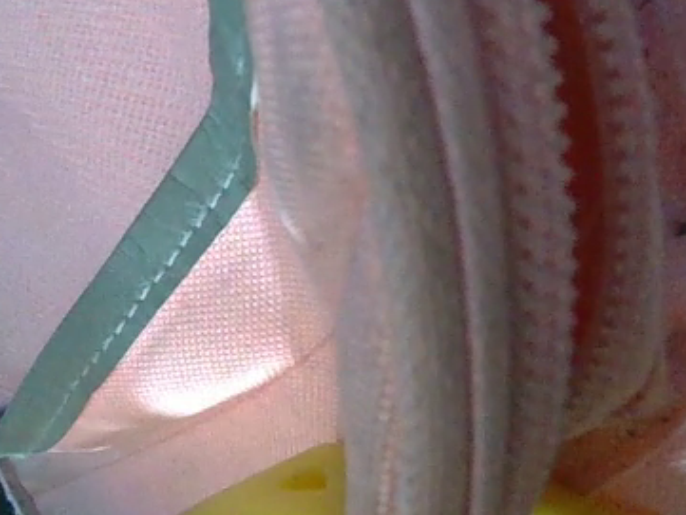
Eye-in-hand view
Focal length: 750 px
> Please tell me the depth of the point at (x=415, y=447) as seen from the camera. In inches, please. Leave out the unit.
2.4
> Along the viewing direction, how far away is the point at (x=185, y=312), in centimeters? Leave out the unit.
13.0
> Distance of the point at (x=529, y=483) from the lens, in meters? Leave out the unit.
0.064
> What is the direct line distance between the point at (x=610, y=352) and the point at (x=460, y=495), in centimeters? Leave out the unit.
1.8
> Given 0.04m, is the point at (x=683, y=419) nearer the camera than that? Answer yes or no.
no
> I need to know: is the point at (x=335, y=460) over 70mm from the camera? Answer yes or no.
yes
